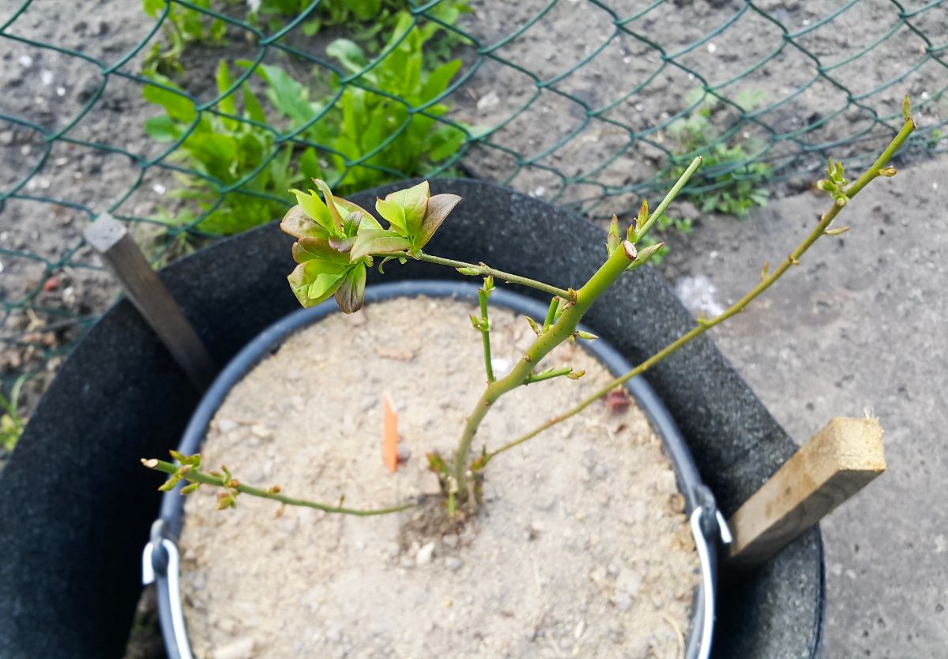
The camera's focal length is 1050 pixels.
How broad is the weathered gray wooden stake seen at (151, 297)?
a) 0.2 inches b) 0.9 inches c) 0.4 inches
b) 0.9 inches
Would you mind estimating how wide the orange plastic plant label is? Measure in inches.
0.4 inches
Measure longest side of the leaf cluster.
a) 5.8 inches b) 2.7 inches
b) 2.7 inches
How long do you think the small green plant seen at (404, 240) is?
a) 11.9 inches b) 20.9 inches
a) 11.9 inches
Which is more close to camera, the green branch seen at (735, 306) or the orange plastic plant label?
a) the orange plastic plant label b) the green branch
b) the green branch
